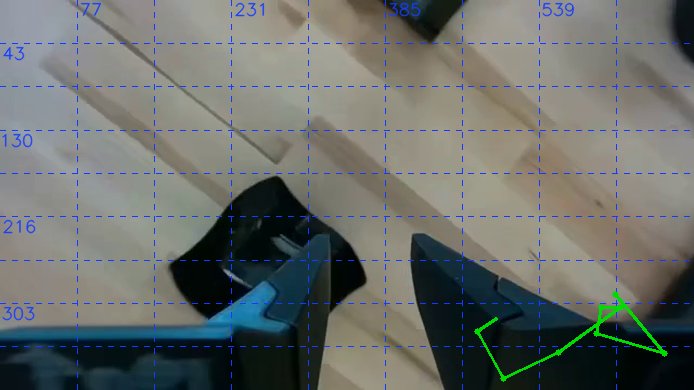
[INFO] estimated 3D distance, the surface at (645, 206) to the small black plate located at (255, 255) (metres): 0.274
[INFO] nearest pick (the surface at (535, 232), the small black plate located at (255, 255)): small black plate located at (255, 255)
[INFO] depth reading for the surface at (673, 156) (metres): 0.250
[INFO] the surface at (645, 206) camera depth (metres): 0.251
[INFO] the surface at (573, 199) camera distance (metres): 0.248
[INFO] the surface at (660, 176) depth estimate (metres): 0.250
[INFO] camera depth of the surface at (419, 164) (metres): 0.240
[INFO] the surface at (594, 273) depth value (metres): 0.252
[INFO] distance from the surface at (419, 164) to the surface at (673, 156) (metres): 0.185
